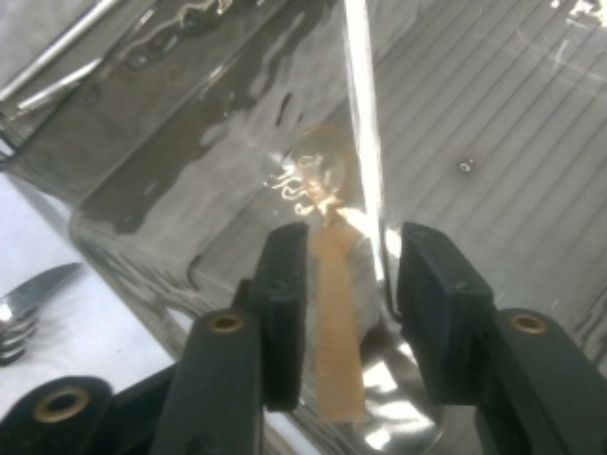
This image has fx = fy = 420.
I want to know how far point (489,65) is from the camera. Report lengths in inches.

approximately 8.2 inches

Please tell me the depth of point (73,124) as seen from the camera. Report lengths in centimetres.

approximately 16.5 centimetres

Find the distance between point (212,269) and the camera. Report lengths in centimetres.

approximately 20.4 centimetres

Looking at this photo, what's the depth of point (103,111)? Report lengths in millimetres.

approximately 172 millimetres

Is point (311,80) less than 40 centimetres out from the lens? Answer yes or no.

yes

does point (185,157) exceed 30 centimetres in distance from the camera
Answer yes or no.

no

